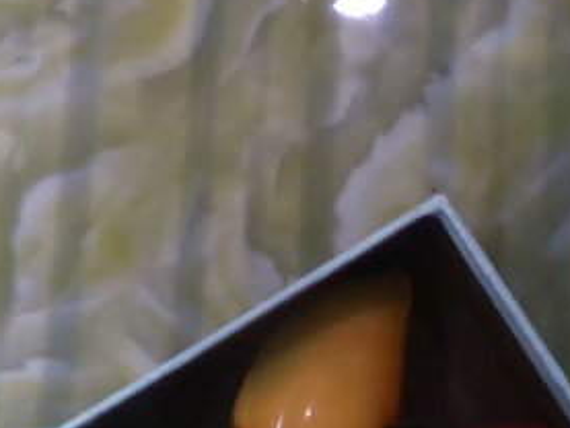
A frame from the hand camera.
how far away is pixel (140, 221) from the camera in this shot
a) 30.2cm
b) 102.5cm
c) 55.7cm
a

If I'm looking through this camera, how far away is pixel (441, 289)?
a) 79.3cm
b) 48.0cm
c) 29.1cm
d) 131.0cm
c

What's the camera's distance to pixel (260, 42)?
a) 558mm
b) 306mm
b

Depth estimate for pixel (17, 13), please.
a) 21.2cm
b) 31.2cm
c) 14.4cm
b

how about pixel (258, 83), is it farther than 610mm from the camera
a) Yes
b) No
b

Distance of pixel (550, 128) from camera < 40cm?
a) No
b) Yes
b

